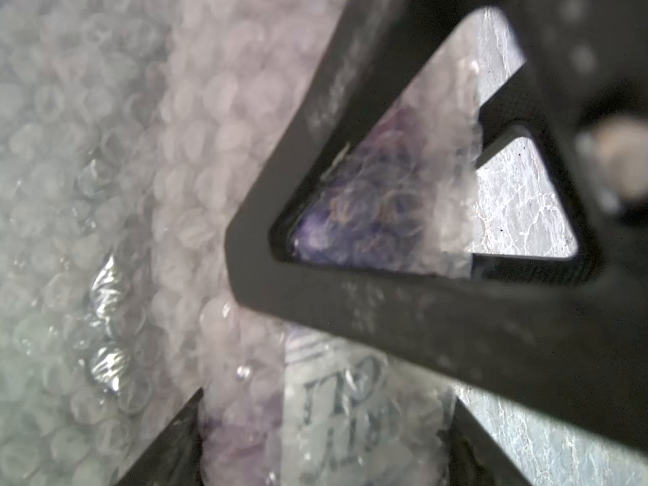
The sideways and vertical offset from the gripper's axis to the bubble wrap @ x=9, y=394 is 3 inches to the left and 0 inches up.
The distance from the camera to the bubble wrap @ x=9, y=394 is 3 inches.
